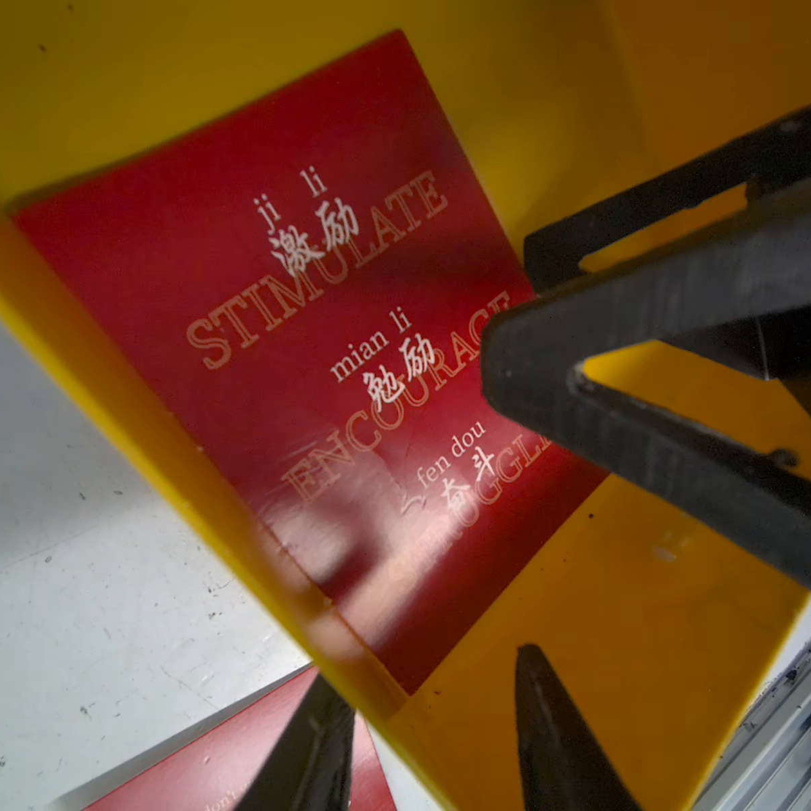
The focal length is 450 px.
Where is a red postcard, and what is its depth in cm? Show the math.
Position in the image: (317, 366)
Endpoints: (205, 126), (538, 550)
Size in pixels = √((538 − 205)² + (550 − 126)²) = 539 px
Real size ≈ 14.0 cm
Distance from the camera = focal length × real size ÷ size in pixels = 450 × 14.0 ÷ 539 = 11.7 cm
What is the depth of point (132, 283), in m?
0.090
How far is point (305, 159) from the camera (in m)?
0.105
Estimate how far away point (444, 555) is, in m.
0.132
